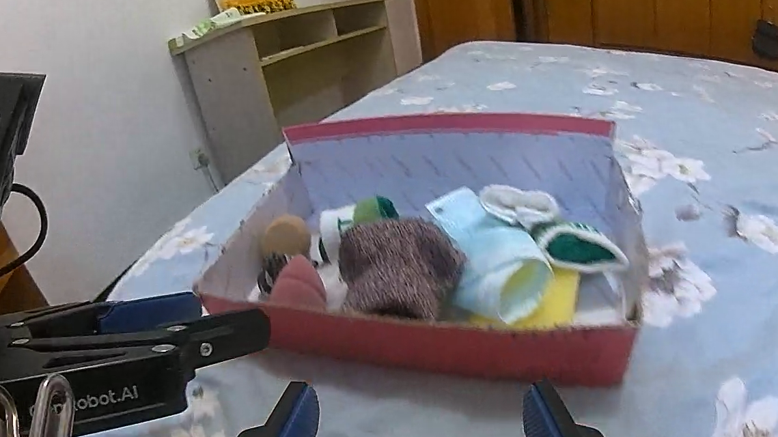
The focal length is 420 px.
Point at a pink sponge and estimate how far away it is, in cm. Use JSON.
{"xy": [298, 285], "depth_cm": 25.5}
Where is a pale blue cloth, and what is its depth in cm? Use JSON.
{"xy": [716, 134], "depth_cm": 46.9}
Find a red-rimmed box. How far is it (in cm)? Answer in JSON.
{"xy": [412, 159], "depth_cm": 33.4}
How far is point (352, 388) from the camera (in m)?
0.235
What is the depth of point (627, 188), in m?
0.254
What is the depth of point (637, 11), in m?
2.040
